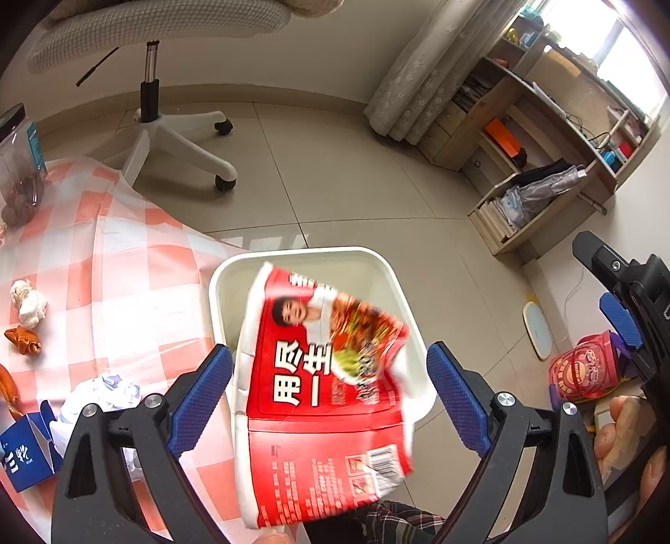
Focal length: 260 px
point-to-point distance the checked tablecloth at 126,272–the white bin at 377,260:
30 cm
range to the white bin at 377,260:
33 cm
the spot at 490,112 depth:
95 cm
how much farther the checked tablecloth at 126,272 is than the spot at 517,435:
16 cm
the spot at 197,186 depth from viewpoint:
61 cm
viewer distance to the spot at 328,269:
33 cm
